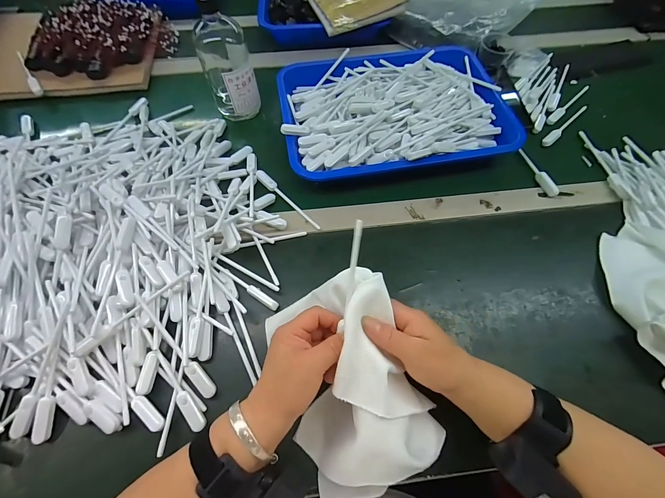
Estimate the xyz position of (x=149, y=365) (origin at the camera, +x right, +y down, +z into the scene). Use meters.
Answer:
(-0.204, 0.130, 0.335)

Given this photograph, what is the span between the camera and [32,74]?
55.8 cm

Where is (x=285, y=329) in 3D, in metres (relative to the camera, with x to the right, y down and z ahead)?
(-0.044, 0.076, 0.285)

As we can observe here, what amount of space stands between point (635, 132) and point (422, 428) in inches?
23.43

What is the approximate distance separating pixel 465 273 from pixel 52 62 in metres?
0.80

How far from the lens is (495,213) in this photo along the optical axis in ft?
1.47

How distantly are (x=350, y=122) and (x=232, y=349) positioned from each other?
36.6 cm

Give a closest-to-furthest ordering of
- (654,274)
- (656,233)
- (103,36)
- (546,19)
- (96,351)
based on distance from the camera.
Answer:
(96,351), (654,274), (656,233), (103,36), (546,19)

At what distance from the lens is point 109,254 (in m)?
0.37

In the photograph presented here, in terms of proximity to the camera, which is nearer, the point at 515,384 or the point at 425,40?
the point at 515,384

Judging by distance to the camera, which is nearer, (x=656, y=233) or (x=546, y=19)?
(x=656, y=233)

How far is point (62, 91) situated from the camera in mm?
548

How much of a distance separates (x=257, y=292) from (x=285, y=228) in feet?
0.34

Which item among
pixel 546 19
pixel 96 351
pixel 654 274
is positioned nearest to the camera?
pixel 96 351

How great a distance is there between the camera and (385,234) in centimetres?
43.5

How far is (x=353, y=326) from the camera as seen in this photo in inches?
10.68

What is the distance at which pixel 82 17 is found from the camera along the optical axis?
0.59 meters

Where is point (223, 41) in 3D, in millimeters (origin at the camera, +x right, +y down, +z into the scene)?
(-161, -306, 443)

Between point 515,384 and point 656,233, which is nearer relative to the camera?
point 515,384

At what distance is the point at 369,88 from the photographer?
0.51 metres

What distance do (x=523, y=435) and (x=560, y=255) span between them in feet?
0.90

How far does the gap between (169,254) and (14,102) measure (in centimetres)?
50.3

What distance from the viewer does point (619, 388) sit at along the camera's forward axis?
1.122ft
